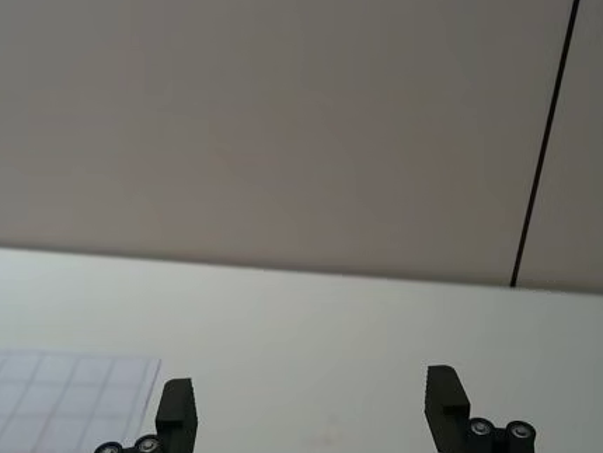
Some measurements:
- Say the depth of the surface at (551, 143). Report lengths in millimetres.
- Approximately 432 millimetres
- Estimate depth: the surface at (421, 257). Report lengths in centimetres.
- Approximately 49.0 centimetres
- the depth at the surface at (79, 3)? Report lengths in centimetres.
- Approximately 41.7 centimetres
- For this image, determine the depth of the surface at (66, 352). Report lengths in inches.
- Approximately 15.6 inches
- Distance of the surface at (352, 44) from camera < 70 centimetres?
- Yes
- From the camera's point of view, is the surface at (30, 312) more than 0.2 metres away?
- Yes
